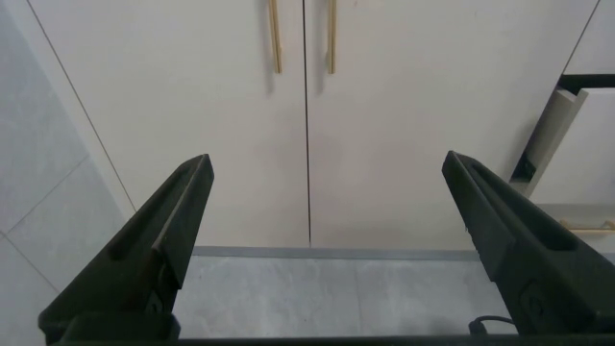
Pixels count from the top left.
1. Which lies at a shorter distance from the camera: the double cabinet doors located at column 307, row 115 or point column 209, row 287?
Options: point column 209, row 287 | the double cabinet doors located at column 307, row 115
the double cabinet doors located at column 307, row 115
2. What distance separates point column 231, row 262 from the camera?
Options: 41 cm | 84 cm
84 cm
3. From the camera, how far is point column 404, row 190?
Options: 62 cm | 30 cm
62 cm
4. depth from camera for point column 124, row 209
Options: 201 cm | 116 cm | 67 cm
67 cm
5. Let me check the distance from point column 231, row 262 to the double cabinet doors located at column 307, row 115.
Options: 102 cm | 50 cm | 25 cm | 207 cm
50 cm
6. From where the camera stands, is point column 563, row 138 or point column 399, row 308 closer?
Options: point column 563, row 138 | point column 399, row 308
point column 563, row 138
7. Guess how far point column 298, row 262 is from the lens.
Options: 344 cm | 698 cm | 169 cm | 83 cm
83 cm
8. How long would a straight line from point column 298, row 262 to point column 563, row 138 be?
Options: 33 cm | 9 cm | 18 cm | 61 cm
61 cm
